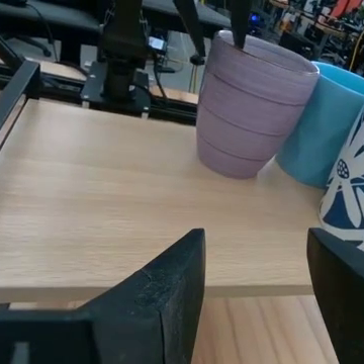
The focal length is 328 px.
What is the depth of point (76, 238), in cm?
18.4
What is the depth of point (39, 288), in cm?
15.5
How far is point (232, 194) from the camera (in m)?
0.273
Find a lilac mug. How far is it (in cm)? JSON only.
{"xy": [247, 112], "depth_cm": 24.1}
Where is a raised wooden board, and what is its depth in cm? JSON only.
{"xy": [91, 203], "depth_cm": 21.1}
